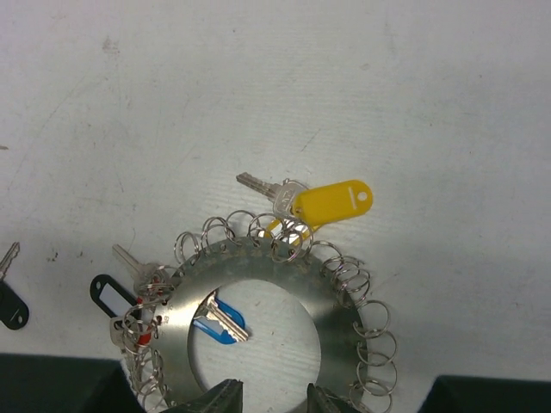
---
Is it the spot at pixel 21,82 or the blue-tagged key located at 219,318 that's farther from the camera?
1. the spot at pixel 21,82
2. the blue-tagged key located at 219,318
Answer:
1. the spot at pixel 21,82
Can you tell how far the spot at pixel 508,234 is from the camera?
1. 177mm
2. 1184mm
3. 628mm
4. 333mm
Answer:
1. 177mm
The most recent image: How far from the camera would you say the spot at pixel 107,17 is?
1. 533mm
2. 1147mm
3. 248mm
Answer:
3. 248mm
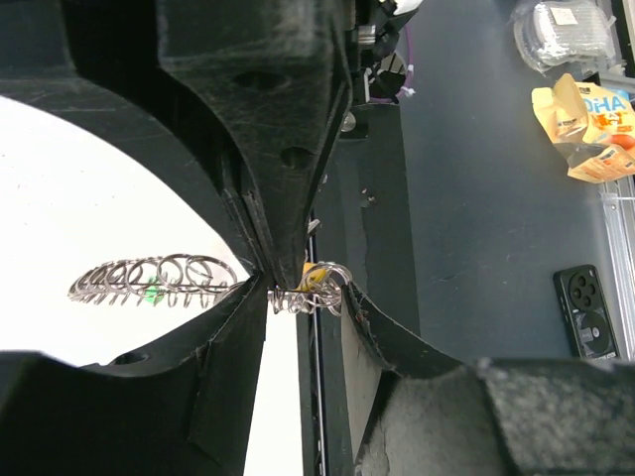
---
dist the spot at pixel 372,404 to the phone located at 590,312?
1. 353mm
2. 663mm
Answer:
2. 663mm
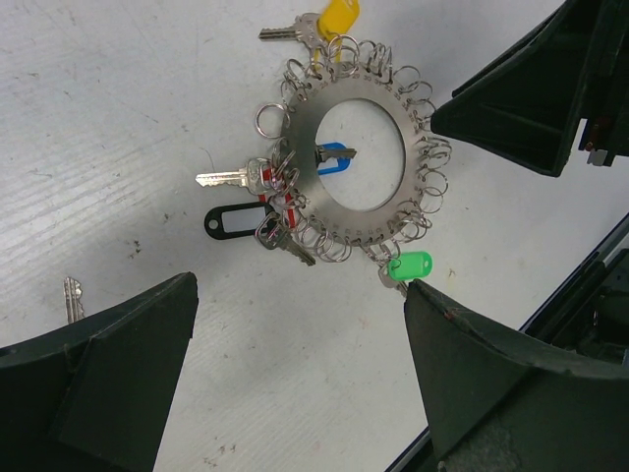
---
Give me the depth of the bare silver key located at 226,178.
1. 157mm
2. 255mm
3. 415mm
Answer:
2. 255mm
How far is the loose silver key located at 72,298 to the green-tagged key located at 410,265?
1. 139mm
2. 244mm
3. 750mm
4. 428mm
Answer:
2. 244mm
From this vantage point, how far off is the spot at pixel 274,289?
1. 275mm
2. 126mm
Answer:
1. 275mm
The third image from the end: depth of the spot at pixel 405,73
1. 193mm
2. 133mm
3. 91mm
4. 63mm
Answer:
1. 193mm
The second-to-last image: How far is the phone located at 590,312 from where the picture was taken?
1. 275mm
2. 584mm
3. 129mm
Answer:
2. 584mm
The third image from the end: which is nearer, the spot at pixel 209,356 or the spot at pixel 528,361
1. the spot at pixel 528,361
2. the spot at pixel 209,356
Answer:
1. the spot at pixel 528,361
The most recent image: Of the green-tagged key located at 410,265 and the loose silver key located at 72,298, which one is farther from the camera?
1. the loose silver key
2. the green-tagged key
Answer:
2. the green-tagged key
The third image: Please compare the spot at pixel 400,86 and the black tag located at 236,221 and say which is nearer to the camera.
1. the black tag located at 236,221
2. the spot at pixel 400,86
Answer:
1. the black tag located at 236,221
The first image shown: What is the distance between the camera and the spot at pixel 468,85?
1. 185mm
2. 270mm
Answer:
1. 185mm
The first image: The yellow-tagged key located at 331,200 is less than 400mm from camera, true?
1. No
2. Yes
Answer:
2. Yes
